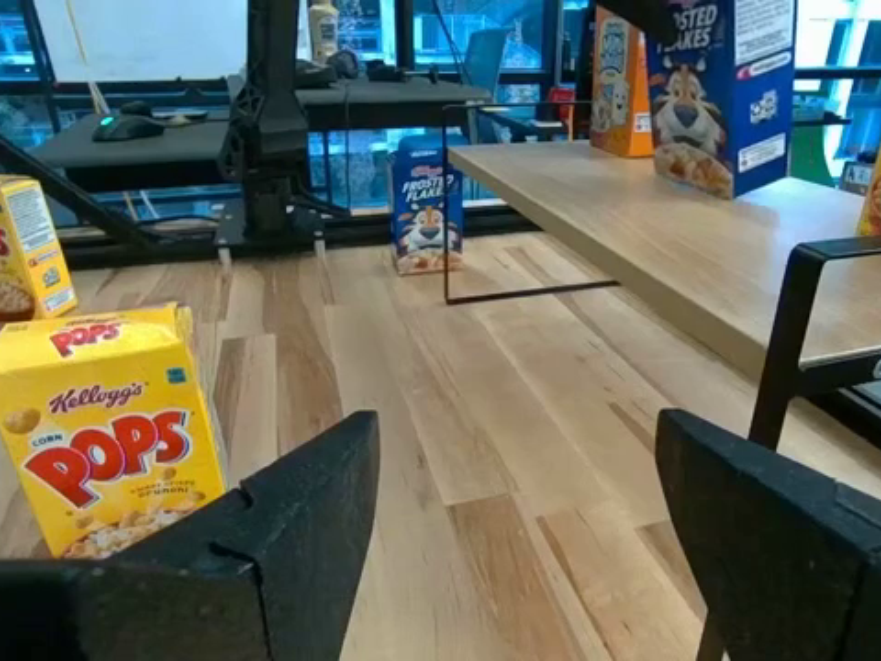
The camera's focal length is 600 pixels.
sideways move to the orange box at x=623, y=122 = Right 108mm
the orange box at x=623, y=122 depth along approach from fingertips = 393mm
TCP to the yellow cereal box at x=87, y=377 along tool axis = 112mm
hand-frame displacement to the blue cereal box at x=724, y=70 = Right 127mm, then up 75mm, then forward 256mm
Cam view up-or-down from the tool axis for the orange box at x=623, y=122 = Up
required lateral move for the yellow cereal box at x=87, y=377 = Left
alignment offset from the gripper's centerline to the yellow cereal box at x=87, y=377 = Left 159mm, then down 42mm
